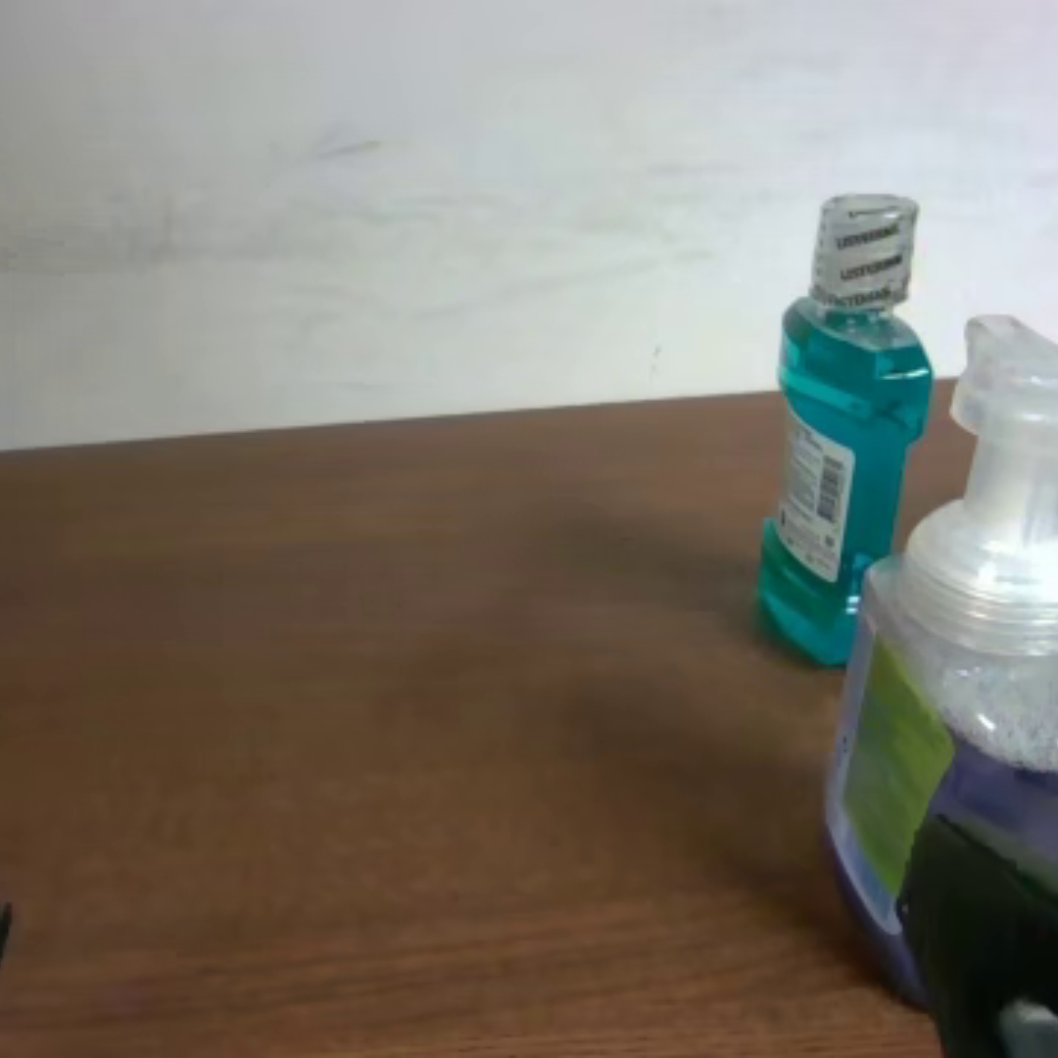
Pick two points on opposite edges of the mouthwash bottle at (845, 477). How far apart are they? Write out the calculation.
Actual size ≈ 17.7 cm
Edge pixels: (828, 663), (873, 195)
Size in the image = √((873 − 828)² + (663 − 195)²) = 470 px
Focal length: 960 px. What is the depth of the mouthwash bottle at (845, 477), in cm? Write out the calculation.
Depth = focal length × actual size ÷ size in the image = 960 × 17.7 ÷ 470 = 36.2 cm
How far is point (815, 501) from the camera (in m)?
0.368
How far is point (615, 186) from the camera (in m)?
0.570
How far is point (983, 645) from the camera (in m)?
0.226
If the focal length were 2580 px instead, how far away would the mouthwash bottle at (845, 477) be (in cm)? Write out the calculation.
Depth = focal length × actual size ÷ size in the image = 2580 × 17.7 ÷ 470 = 97.2 cm
